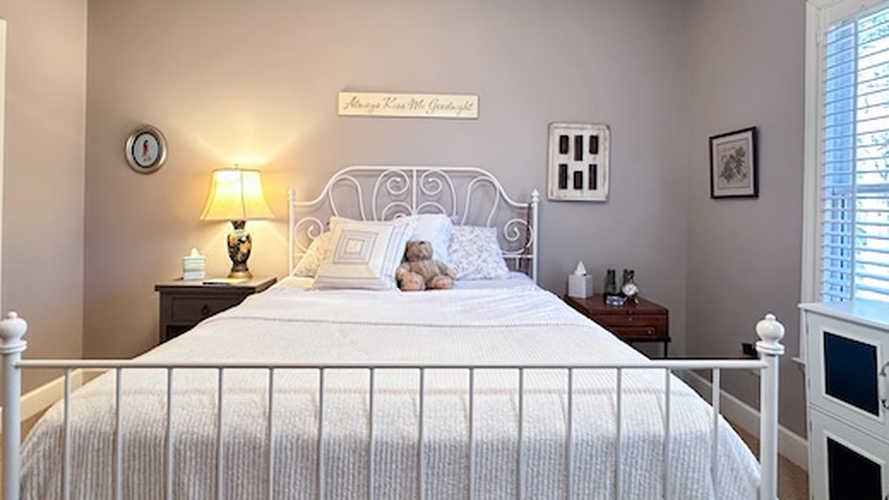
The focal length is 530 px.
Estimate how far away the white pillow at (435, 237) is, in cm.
300.6
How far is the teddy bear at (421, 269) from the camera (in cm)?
277.7
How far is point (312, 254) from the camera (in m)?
3.01
